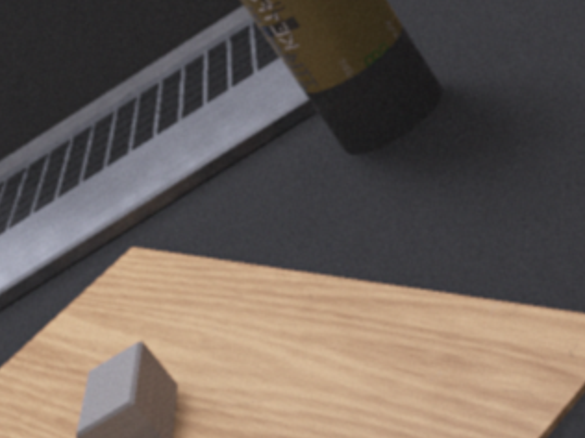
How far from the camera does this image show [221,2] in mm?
1009

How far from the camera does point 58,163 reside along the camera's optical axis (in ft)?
3.21

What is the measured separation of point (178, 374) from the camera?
61.9 cm

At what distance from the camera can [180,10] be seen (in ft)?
3.33

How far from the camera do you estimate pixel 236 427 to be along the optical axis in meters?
0.55

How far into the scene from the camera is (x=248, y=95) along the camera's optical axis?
856 millimetres

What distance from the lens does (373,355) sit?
531 mm

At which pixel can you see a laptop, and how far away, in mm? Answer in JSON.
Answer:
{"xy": [47, 41], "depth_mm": 1029}

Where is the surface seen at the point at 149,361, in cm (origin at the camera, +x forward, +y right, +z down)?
(59.2, -5.9, 5.9)

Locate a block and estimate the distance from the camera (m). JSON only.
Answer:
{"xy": [128, 413], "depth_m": 0.555}

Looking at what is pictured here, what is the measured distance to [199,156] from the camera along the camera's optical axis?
816 mm
